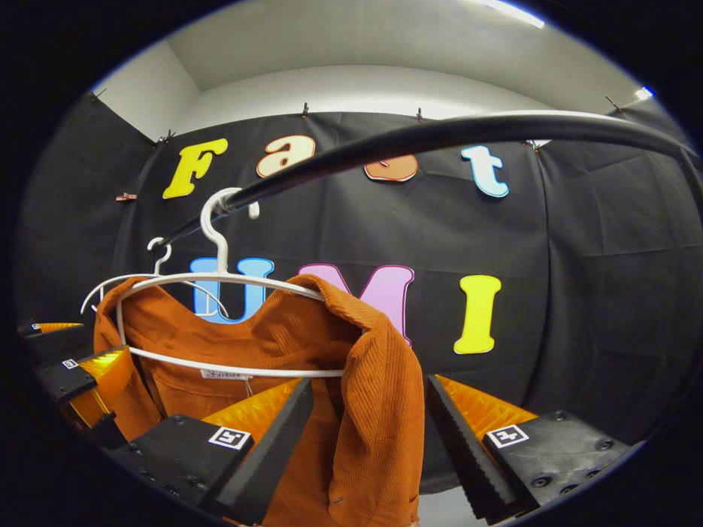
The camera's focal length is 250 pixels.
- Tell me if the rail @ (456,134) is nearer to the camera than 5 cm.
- no
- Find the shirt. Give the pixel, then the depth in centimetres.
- (383,371), 15.8 cm
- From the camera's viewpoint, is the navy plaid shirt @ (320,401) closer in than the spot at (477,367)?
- no navy plaid shirt in view
